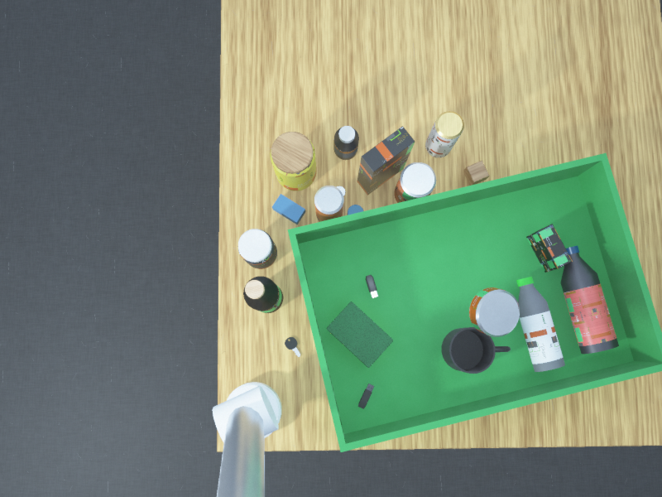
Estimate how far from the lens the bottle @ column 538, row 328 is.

1.21 m

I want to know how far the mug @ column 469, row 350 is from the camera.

1.26 m

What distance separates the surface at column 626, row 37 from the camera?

1.35 m

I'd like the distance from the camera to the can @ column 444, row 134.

1.19 m

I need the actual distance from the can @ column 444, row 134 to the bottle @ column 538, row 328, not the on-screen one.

0.40 m

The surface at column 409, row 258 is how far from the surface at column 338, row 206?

0.21 m

